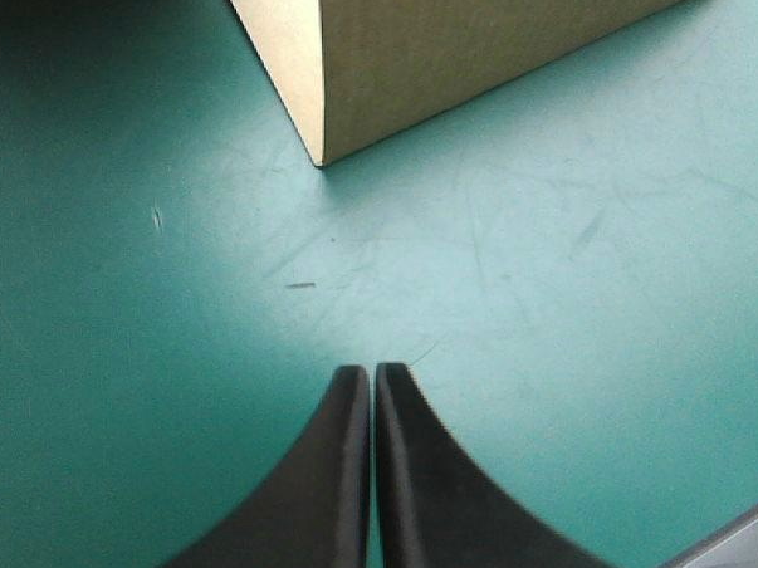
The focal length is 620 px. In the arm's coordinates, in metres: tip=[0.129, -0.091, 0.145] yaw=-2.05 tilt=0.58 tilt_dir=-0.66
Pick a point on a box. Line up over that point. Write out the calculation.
Box: at (366, 54)
Where the gripper would land: (347, 398)
Gap right in the picture ~ 0.002 m
Gap up in the picture ~ 0.083 m
Picture right, in the arm's axes = (cos(yaw), sin(yaw)) = (cos(-2.05), sin(-2.05)) = (-0.461, -0.887)
Picture up, in the arm's axes = (-sin(yaw), cos(yaw)) = (0.887, -0.461)
Move = gap right * picture right + gap up * picture up = 0.002 * (-0.461, -0.887) + 0.083 * (0.887, -0.461) = (0.073, -0.040) m
Target = tip + move = (0.129, -0.091) + (0.073, -0.040) = (0.202, -0.131) m
Distance to move = sqrt(0.073**2 + (-0.040)**2) = 0.083 m
Lined up already (within 0.02 m)? 0.083 >= 0.02, so no
